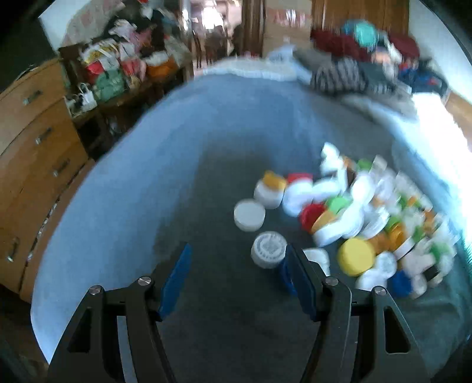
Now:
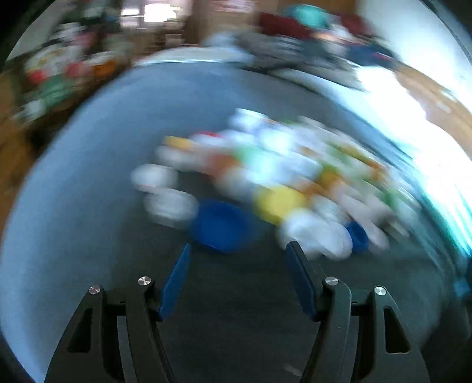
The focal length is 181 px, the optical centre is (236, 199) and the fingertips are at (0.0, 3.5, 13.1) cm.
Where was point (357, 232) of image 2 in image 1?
[403, 282]
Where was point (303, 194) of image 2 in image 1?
[374, 247]
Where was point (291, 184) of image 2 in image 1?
[367, 237]
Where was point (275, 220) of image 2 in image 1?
[354, 274]
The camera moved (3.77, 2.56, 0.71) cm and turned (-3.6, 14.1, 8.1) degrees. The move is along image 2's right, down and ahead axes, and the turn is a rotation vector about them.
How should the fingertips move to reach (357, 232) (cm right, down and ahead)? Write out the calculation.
Same point in image 1: (403, 282)
Lens distortion: too large to triangulate
Depth by eye ≈ 13.6 cm
Right of the camera ≈ 11.0 cm
Down from the camera ≈ 3.0 cm
Offset = (right, down, depth) - fingertips = (11.0, 3.0, 13.6) - (0.0, 3.5, 13.1) = (11.0, -0.5, 0.5) cm
Is that point where the fingertips would close? no
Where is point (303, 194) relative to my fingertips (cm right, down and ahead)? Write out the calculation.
Same point in image 1: (374, 247)
Lens distortion: too large to triangulate
Depth by eye ≈ 15.6 cm
Right of the camera ≈ 6.0 cm
Down from the camera ≈ -0.5 cm
Offset = (right, down, depth) - fingertips = (6.0, -0.5, 15.6) - (0.0, 3.5, 13.1) = (6.0, -4.0, 2.5) cm
Is that point where the fingertips would close? no
